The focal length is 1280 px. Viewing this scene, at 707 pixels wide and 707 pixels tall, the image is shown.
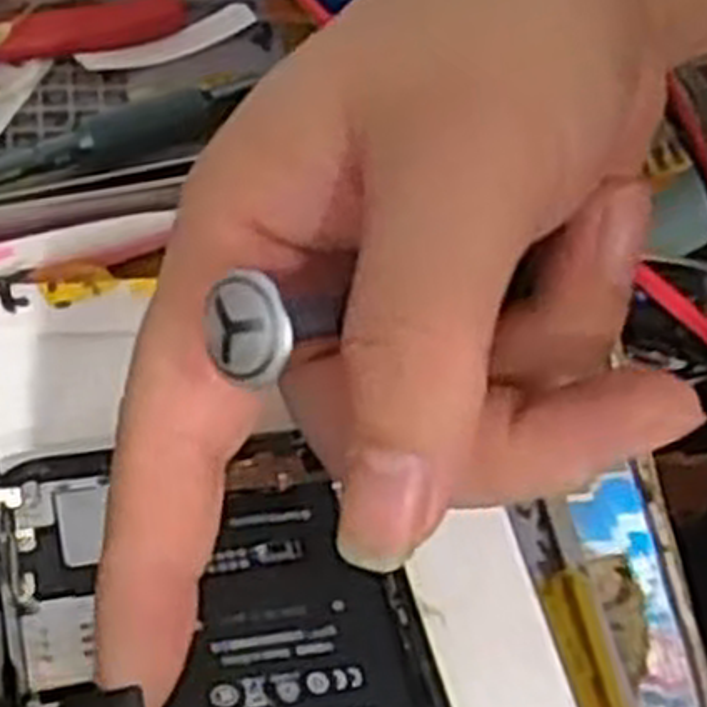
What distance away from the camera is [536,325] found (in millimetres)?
227

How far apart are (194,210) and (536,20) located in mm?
64

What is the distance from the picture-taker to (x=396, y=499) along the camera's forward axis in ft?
0.661

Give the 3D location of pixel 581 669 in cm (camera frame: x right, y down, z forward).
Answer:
(4.2, 5.9, 24.8)

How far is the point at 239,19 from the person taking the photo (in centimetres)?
35.5

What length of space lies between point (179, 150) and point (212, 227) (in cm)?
11.2

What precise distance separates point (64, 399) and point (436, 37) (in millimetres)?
108

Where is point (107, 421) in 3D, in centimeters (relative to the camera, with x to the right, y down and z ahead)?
(-5.0, 1.4, 25.8)

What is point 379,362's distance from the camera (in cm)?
19.6

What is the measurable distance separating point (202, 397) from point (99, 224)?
9.2 cm

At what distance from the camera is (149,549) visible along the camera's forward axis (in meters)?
0.209

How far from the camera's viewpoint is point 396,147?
19.6 centimetres

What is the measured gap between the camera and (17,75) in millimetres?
325

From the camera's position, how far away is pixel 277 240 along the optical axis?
217 millimetres

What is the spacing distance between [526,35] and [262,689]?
0.117m

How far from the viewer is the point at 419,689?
0.228 meters

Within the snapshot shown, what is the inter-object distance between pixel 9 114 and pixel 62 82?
0.019 meters

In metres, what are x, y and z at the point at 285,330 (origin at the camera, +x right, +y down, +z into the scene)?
(-0.010, -0.003, 0.189)
